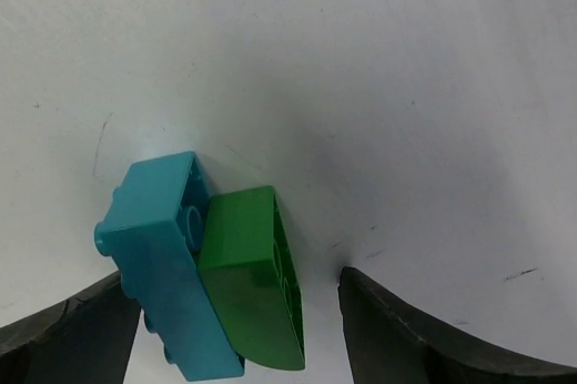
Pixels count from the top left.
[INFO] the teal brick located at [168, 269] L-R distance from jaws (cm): 1.6 left
